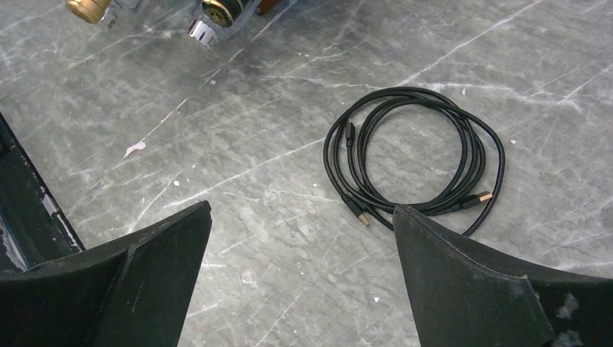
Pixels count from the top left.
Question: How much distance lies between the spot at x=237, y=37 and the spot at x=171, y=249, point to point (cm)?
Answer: about 39.5 centimeters

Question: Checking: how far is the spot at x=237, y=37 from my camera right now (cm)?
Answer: about 43.6 centimeters

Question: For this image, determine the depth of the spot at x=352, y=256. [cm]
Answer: about 32.6 centimeters

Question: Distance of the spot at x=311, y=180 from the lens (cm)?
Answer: about 35.7 centimeters

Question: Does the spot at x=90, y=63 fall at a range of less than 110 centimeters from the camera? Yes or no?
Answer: yes

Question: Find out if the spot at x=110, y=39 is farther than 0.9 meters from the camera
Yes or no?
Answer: no

